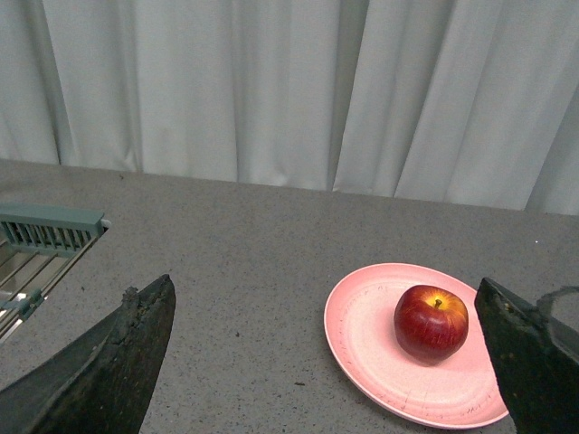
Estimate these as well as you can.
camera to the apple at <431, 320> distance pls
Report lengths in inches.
14.7
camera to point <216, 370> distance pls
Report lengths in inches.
15.4
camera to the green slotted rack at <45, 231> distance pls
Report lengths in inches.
25.0
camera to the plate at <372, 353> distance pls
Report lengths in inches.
16.4
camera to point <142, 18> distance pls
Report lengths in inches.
23.9
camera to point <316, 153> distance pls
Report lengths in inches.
27.8
